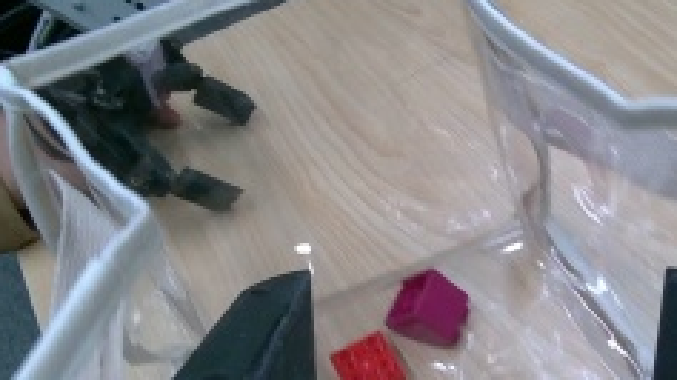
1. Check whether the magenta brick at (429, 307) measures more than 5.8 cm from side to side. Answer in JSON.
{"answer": false}
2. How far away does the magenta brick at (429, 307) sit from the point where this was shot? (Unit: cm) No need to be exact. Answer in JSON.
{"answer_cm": 34}
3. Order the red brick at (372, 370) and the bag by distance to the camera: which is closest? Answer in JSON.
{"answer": "red brick"}
